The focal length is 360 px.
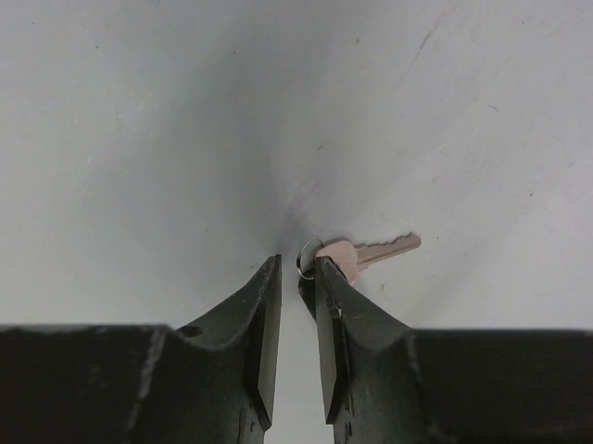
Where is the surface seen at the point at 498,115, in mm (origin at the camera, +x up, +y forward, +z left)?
(51, 168, -93)

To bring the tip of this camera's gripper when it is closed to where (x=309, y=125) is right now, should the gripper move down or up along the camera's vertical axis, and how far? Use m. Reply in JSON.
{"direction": "up", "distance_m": 0.057}

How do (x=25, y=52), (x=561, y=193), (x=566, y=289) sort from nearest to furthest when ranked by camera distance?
1. (x=25, y=52)
2. (x=561, y=193)
3. (x=566, y=289)

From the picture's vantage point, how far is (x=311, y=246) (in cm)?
16.5

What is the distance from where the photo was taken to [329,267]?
129 mm

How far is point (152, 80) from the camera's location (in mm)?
126

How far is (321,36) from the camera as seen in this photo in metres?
0.137

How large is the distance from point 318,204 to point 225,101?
57 millimetres

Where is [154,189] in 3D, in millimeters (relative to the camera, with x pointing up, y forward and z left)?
(14, 139, 56)

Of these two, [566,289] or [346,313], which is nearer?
[346,313]

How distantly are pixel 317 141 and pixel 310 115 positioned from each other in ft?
0.035

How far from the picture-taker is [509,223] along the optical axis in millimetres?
191

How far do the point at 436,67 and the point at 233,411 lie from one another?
0.497 feet

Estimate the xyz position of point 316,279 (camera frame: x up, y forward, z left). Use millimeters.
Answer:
(-22, 144, -6)

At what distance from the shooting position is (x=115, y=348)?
0.109ft

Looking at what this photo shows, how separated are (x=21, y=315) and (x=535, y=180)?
0.244 meters

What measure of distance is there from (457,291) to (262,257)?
11.1cm

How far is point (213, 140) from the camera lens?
13.8 cm

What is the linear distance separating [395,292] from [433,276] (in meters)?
0.022

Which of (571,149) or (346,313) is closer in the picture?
(346,313)

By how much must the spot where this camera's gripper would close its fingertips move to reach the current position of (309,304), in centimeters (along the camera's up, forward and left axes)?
(-2.1, 2.0, -0.5)

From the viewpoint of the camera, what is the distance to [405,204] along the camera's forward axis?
0.171m

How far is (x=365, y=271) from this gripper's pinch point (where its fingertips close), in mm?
44

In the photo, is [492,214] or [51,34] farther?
[492,214]

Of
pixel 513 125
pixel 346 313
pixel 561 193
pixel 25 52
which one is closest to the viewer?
pixel 346 313

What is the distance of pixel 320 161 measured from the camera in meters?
0.153

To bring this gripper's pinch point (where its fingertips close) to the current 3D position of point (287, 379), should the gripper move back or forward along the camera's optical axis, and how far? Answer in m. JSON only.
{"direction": "forward", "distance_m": 0.040}
